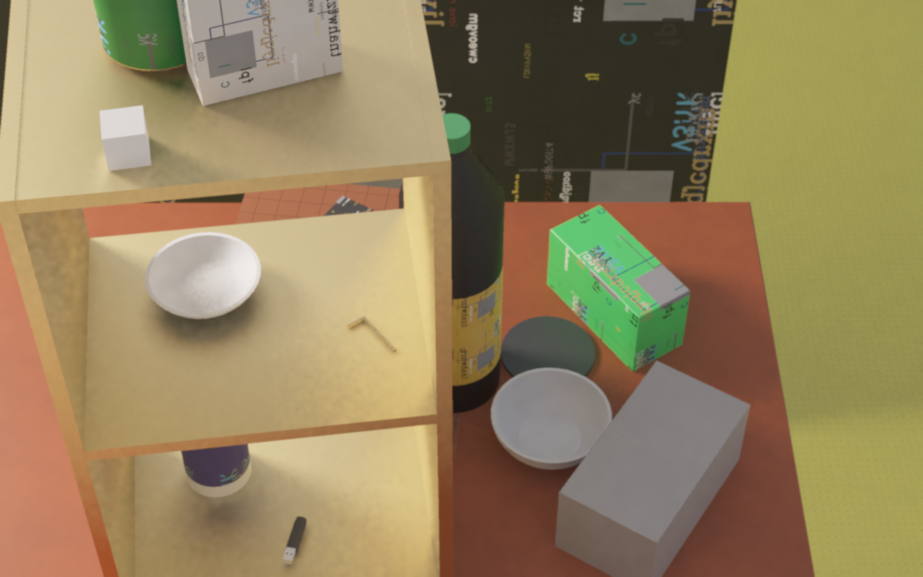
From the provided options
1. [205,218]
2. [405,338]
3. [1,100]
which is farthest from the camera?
[1,100]

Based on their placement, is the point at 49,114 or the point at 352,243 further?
the point at 352,243

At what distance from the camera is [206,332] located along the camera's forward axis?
1234mm

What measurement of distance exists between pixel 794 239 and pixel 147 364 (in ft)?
5.51

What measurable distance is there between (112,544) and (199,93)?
0.40 m

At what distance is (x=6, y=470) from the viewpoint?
1466 millimetres

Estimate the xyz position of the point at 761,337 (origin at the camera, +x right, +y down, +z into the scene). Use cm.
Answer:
(28.6, 4.6, 157.2)

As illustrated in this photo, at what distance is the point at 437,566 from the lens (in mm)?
1354

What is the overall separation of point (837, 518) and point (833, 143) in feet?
2.58

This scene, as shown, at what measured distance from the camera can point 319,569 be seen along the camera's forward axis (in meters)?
1.38

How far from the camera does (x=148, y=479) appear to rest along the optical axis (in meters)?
1.45

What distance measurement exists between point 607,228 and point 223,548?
469mm

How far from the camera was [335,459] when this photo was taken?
57.48 inches

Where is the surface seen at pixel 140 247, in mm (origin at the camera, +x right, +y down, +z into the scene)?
(-252, -32, 1294)

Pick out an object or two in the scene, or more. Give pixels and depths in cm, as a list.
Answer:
- bowl (549, 417): 150.2 cm
- coaster (547, 346): 155.9 cm

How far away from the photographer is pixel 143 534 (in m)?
1.41

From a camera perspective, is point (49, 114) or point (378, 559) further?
point (378, 559)

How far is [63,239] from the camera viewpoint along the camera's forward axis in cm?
115.8
